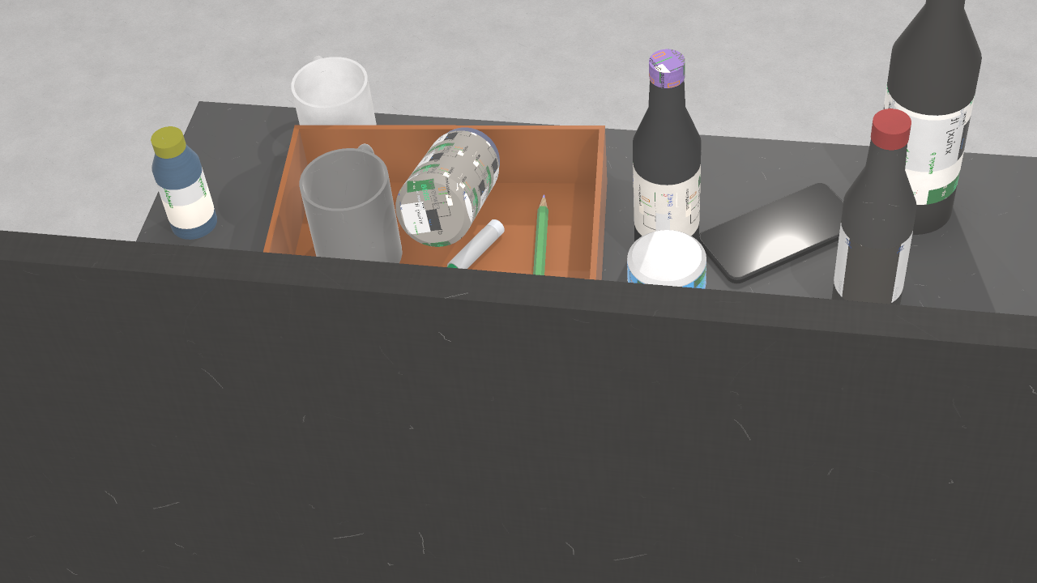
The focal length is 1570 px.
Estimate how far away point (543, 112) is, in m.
2.731
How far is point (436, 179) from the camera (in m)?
1.373
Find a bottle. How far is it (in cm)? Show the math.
Pixel: (877, 219)
Edges: (843, 201), (915, 210)
Size in pixels = √((915 - 843)² + (210 - 201)²) = 73 px
Real size ≈ 5.9 cm
Depth = focal length × real size / size in pixels = 1570 × 5.9 / 73 = 126.9 cm
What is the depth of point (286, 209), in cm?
147.3
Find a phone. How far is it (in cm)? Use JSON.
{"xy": [774, 233], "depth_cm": 147.5}
